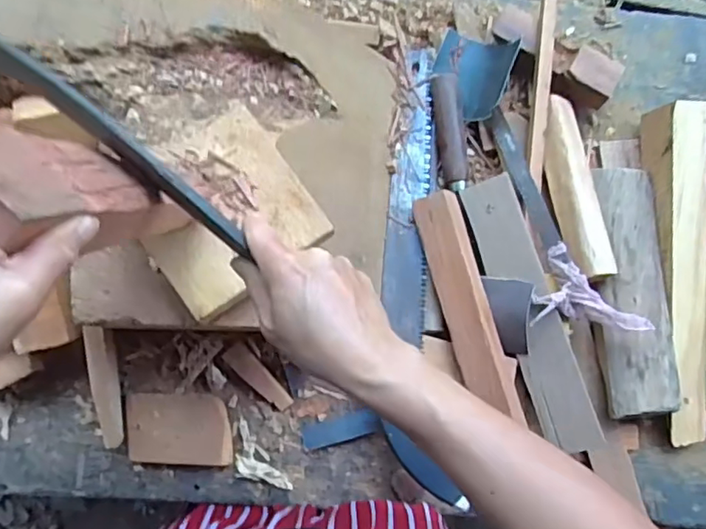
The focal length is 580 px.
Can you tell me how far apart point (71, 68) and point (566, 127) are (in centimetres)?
51.3

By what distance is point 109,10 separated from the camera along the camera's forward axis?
561mm

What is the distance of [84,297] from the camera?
52.5cm

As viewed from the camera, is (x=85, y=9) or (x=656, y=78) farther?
(x=656, y=78)

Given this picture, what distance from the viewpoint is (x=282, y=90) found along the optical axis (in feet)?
1.919

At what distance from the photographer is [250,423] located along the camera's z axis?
66.2 centimetres

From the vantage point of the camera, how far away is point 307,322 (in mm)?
365

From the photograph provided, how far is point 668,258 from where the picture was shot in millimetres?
639

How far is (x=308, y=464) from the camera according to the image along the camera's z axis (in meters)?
0.656

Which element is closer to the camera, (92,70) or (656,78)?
(92,70)

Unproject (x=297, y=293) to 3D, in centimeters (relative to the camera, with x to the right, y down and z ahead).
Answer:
(-3.4, 1.9, 37.0)

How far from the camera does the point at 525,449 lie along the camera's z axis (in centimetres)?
32.0

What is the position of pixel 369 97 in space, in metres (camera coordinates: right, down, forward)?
(0.021, -0.185, 0.658)

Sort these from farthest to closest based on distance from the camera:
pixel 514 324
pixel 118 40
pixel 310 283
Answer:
pixel 514 324
pixel 118 40
pixel 310 283

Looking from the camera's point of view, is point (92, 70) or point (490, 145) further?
point (490, 145)

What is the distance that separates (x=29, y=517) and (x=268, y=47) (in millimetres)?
1195

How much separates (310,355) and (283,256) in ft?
0.215

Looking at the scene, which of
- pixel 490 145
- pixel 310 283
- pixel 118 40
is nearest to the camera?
pixel 310 283

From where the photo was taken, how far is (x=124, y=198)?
358mm

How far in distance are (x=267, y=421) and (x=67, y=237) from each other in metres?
0.414

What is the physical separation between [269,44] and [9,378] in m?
0.429

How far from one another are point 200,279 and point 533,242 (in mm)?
361

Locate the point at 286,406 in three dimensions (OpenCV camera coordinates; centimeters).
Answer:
(-7.4, 16.3, 66.4)
